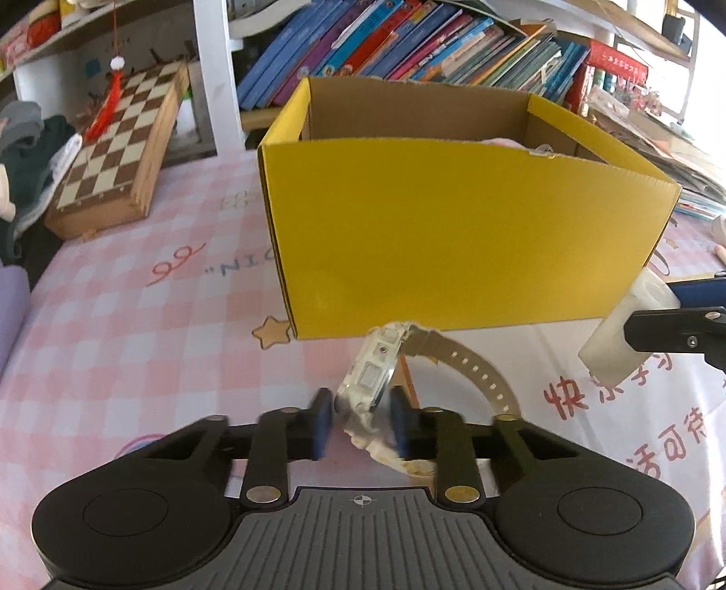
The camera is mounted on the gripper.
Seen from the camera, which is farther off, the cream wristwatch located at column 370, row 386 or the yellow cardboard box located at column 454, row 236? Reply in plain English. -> Of the pair the cream wristwatch located at column 370, row 386 and the yellow cardboard box located at column 454, row 236, the one farther out is the yellow cardboard box.
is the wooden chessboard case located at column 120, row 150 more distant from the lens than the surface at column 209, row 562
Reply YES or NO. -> YES.
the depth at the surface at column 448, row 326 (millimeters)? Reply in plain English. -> In this image, the depth of the surface at column 448, row 326 is roughly 199 mm.
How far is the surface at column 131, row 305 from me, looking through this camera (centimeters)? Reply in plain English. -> The estimated depth of the surface at column 131, row 305 from the camera is 21.8 cm.
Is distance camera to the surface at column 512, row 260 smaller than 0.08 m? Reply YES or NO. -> NO.
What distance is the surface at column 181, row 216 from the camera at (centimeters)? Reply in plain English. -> Along the camera's viewing axis, the surface at column 181, row 216 is 30.3 cm out.
